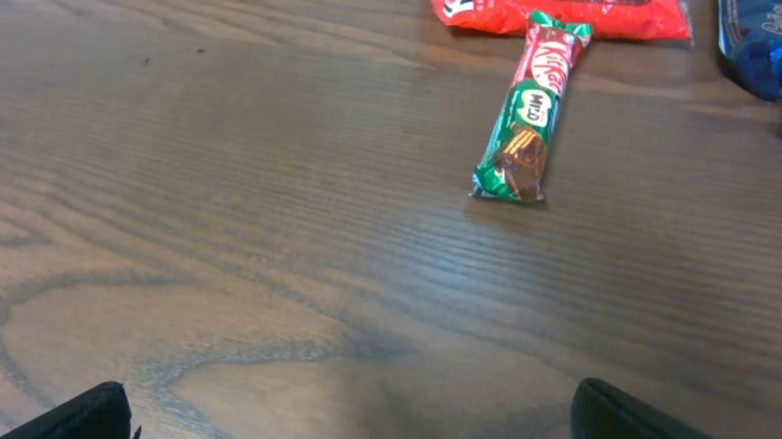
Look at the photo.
<question>how far the Oreo packet at 742,39 from gripper fingers</question>
<answer>304 mm</answer>
